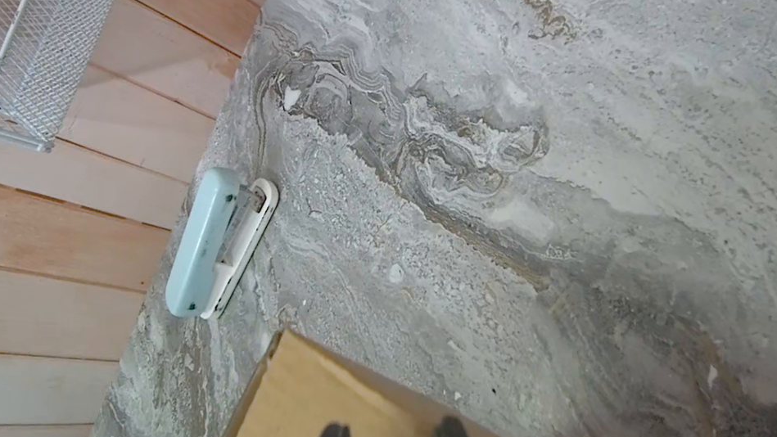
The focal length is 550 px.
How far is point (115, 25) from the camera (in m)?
0.510
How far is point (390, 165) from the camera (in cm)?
34.8
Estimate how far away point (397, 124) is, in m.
0.356
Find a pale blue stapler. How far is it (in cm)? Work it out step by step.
Location: (221, 245)
Edges: (183, 318), (243, 183)
Size in pixels = √((243 − 183)² + (318 − 183)²) = 148 px
Physical size ≈ 10.1 cm
Depth = focal length × physical size / size in pixels = 550 × 10.1 / 148 = 37.5 cm
